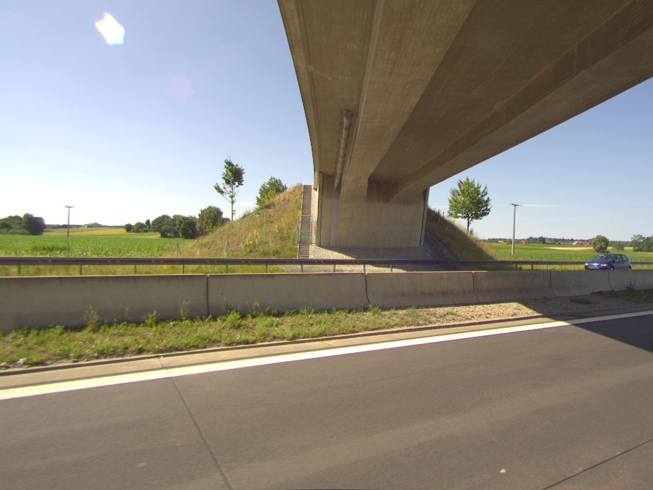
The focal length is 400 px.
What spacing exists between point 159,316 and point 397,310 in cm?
476

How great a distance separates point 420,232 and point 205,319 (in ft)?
103

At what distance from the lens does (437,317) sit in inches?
335

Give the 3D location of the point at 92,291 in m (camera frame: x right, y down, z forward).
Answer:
(-3.73, 0.71, 6.46)

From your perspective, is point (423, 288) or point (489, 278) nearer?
point (423, 288)

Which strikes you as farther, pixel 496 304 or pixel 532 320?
pixel 496 304

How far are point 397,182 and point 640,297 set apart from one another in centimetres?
1912

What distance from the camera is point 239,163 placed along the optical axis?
37.0 m

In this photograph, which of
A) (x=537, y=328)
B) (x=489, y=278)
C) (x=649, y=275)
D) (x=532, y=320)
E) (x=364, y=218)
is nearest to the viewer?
(x=537, y=328)

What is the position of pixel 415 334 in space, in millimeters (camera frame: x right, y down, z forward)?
(1519, 1474, 6845)

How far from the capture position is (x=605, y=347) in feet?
20.9

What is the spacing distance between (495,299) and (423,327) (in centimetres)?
389

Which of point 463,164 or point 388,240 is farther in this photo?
point 388,240

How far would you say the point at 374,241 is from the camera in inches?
1346

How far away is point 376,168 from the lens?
28.4 m

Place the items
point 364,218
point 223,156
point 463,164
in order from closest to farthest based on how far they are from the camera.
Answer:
point 463,164 → point 364,218 → point 223,156

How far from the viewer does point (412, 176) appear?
89.8ft

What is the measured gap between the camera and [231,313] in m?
7.18

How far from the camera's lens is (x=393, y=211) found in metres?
34.2

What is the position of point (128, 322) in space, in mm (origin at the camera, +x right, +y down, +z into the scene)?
(-3163, 1186, 6462)

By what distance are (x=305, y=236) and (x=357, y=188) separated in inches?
223

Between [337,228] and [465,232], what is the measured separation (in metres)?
17.1

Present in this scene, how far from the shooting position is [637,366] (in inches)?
207
